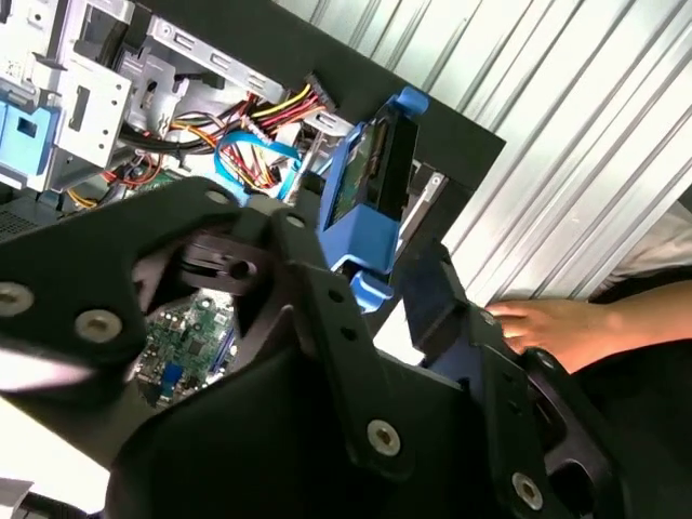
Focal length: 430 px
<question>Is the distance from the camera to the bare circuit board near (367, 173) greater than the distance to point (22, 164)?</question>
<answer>nope</answer>
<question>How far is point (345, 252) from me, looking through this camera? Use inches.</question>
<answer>7.1 in</answer>
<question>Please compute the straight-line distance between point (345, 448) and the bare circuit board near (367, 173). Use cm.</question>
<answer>16.2 cm</answer>
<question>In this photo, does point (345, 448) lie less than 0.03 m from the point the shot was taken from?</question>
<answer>nope</answer>
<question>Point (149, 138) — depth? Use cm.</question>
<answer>36.3 cm</answer>
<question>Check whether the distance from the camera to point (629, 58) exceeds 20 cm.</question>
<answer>yep</answer>
